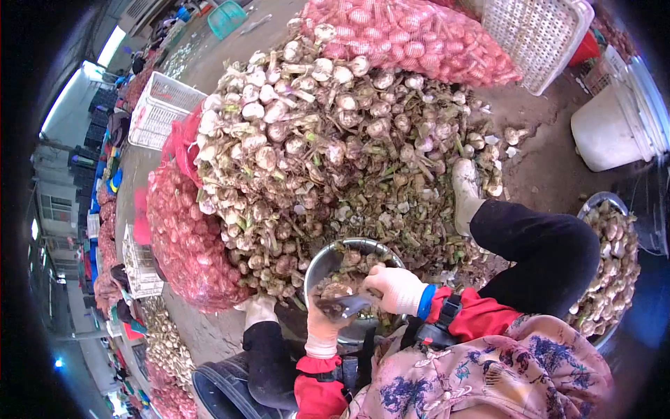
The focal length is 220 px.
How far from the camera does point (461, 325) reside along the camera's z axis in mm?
281

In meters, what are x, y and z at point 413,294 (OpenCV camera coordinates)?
(0.099, 0.133, 0.339)

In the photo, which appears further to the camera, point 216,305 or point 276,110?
point 216,305

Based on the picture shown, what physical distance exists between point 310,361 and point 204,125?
1.756 feet

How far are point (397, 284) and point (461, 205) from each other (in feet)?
1.142

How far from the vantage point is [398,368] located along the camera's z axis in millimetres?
276

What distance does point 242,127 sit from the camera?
0.416 m

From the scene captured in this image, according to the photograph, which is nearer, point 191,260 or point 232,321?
point 191,260

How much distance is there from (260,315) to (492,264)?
83.0 cm

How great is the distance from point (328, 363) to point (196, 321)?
1.250 meters

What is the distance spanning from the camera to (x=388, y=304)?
35.3cm

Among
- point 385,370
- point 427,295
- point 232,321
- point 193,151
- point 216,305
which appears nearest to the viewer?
point 385,370

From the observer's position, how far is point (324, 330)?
1.119ft

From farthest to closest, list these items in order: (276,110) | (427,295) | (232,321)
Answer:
(232,321) → (276,110) → (427,295)

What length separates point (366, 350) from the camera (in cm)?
48.4

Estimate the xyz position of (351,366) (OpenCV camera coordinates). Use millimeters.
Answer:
(-6, 293, 348)

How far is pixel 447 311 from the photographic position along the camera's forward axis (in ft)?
1.002

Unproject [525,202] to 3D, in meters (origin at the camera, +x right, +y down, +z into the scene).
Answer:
(0.598, -0.045, 0.585)

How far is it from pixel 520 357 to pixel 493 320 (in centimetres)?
11.6

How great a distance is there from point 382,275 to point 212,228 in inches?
26.01

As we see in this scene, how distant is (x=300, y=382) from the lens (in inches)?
12.15

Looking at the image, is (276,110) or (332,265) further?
(332,265)

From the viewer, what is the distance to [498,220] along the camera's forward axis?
0.365 metres
